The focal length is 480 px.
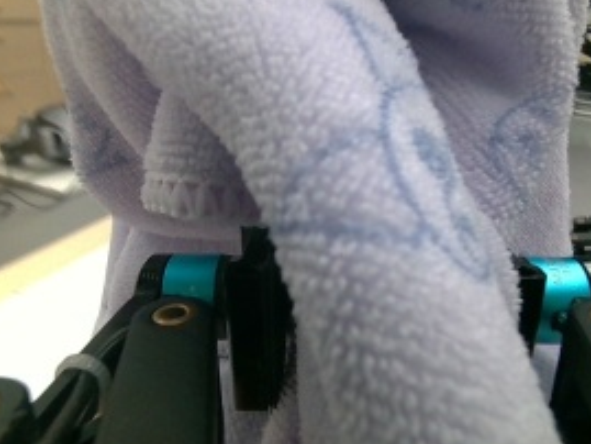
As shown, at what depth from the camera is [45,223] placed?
1.876 meters

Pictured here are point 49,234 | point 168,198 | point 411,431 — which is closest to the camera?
point 411,431

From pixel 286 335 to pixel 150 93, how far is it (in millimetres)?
47

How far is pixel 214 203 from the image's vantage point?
0.077 meters

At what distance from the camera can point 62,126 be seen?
2.235 m

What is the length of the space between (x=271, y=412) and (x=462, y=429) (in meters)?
0.046

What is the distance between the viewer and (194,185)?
0.247 feet

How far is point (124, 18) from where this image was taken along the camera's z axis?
0.216ft

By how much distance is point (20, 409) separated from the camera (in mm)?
56

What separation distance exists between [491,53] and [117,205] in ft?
0.247

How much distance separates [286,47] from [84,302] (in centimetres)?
39.1

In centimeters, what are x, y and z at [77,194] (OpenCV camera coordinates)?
(-96.0, -12.2, 214.0)

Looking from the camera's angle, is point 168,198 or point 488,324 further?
point 168,198

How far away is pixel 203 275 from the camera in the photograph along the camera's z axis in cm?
8.1

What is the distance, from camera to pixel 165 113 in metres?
0.074

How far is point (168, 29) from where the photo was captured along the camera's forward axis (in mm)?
63

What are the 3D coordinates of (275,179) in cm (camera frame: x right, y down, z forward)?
(-0.2, -0.5, 5.6)

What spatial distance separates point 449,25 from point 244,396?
0.074 m

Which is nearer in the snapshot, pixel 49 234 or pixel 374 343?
pixel 374 343

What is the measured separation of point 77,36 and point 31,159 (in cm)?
258.8

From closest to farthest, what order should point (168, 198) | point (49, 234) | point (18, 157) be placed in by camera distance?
point (168, 198), point (49, 234), point (18, 157)

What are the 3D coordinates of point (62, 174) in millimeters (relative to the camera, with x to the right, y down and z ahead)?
(-1076, -220, 2237)

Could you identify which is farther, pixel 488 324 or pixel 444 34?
pixel 444 34
